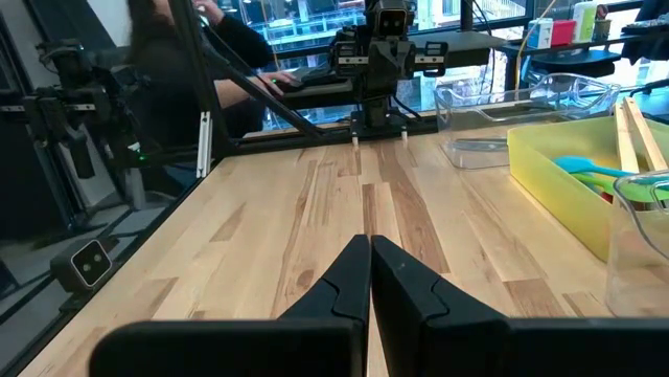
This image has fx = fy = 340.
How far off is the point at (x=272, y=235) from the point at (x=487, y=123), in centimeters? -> Close to 38.2 cm.
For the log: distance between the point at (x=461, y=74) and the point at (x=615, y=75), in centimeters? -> Close to 259.4 cm.
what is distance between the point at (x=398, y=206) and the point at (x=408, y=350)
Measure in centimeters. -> ~41.9 cm
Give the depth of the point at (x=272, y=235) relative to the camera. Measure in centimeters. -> 45.8 cm or so.
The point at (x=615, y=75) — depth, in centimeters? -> The camera is 272.7 cm from the point at (x=615, y=75).
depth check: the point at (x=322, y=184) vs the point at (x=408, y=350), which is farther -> That's the point at (x=322, y=184).
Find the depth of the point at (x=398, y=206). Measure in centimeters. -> 48.1 cm from the camera.
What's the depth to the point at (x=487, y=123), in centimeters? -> Its depth is about 54.9 cm.
